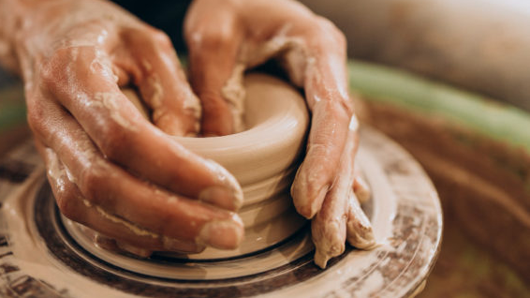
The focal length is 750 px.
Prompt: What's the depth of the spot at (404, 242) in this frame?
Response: 389 mm or so.

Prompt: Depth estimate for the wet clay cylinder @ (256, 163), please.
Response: About 371 mm.

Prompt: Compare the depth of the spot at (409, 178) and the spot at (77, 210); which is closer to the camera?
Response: Going with the spot at (77, 210).

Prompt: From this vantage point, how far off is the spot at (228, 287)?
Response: 362 mm, roughly.

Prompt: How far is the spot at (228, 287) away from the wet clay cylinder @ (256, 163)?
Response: ~61 mm

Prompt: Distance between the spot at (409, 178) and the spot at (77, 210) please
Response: The distance is about 203 mm.

